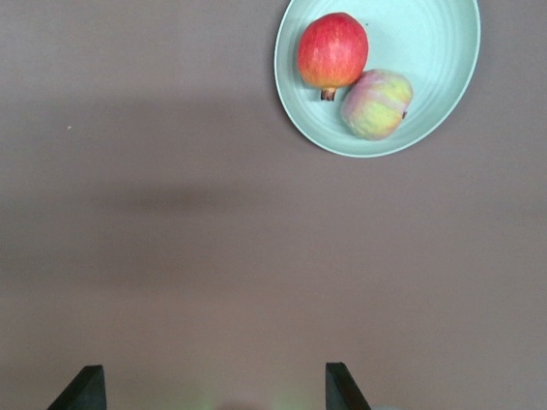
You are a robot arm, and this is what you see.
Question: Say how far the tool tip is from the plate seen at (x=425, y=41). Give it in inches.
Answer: 17.5 inches.

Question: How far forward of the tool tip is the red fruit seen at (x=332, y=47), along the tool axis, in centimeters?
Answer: I'd say 24.2 centimeters.

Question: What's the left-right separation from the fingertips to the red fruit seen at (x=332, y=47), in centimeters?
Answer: 10.8 centimeters right.

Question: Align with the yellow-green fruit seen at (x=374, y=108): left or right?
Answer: From what I can see, right.

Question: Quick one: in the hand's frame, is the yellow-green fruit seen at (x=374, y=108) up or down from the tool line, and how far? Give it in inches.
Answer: It's 6.5 inches up.

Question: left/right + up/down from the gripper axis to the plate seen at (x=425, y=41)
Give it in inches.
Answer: You'd move 8.9 inches right and 9.8 inches up.

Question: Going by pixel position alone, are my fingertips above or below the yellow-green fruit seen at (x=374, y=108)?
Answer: In the photo, the fingertips are below the yellow-green fruit seen at (x=374, y=108).

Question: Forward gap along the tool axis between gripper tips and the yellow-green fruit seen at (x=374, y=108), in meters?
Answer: Around 0.255 meters to go.

